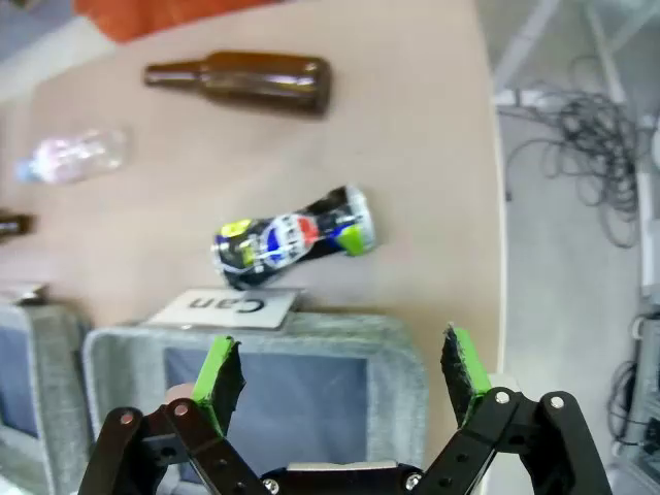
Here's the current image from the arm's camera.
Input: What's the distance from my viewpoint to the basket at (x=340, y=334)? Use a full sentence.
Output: From where the picture was taken, the basket at (x=340, y=334) is about 10.4 inches away.
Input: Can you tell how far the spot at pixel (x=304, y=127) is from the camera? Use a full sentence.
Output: In this image, the depth of the spot at pixel (x=304, y=127) is roughly 13.5 inches.
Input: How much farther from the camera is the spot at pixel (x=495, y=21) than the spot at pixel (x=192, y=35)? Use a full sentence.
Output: The additional distance from the camera to the spot at pixel (x=495, y=21), beyond the spot at pixel (x=192, y=35), is 28.0 inches.
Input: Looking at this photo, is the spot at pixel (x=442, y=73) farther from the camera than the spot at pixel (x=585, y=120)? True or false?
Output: False.
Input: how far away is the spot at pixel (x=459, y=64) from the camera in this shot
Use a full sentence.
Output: The spot at pixel (x=459, y=64) is at a depth of 12.8 inches.
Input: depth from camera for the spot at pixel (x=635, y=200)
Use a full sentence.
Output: Measured from the camera, the spot at pixel (x=635, y=200) is 40.5 inches away.
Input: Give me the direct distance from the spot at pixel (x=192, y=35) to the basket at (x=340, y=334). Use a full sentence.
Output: Between the spot at pixel (x=192, y=35) and the basket at (x=340, y=334), the distance is 14.6 inches.
